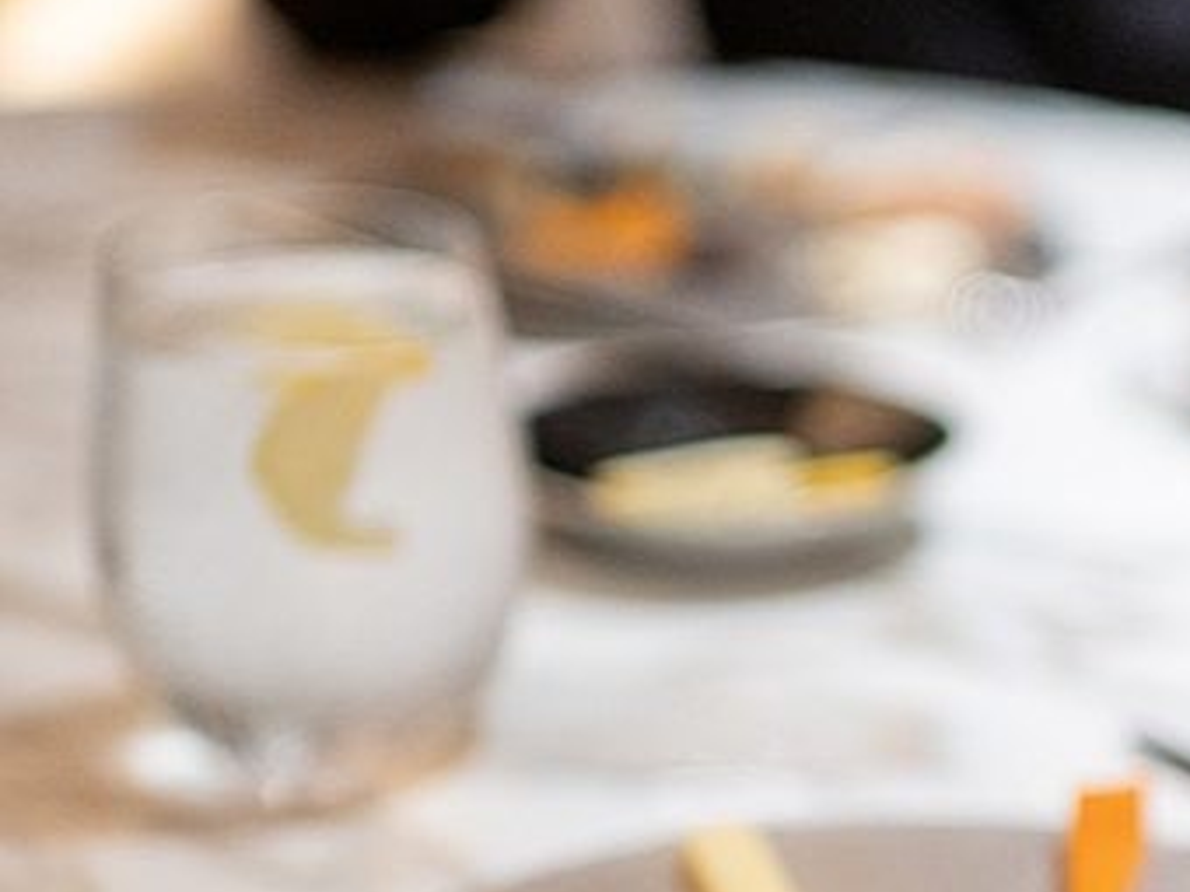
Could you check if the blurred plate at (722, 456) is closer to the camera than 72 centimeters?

no

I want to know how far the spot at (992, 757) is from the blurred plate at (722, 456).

18.3 centimeters

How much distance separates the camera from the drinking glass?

88.8 centimeters

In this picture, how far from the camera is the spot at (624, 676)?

101.2 centimeters

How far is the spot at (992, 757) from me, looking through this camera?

95.6 centimeters

